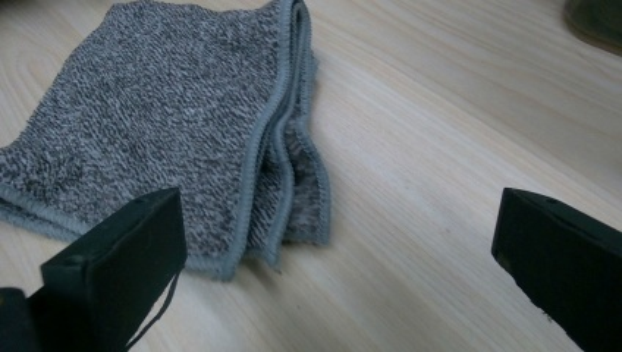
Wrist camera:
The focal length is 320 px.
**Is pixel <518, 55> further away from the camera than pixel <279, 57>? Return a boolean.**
true

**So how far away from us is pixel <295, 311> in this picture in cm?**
12.8 centimeters.

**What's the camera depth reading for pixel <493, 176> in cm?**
Close to 14.8 centimeters.

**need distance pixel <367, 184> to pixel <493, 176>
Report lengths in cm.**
Straight line: 5.9 centimeters.

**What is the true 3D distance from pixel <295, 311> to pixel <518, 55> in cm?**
I get 18.2 centimeters.

